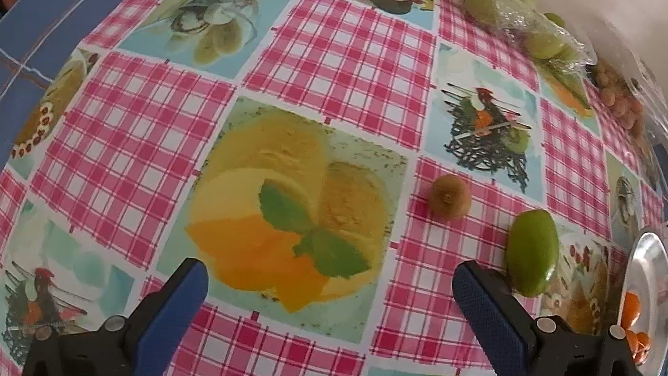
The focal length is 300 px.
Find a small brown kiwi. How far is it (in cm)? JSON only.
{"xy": [449, 200], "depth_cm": 14.9}
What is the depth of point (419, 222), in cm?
16.3
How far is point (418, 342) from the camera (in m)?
0.14
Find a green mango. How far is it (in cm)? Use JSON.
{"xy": [532, 252], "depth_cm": 13.8}
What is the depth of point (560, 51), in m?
0.23
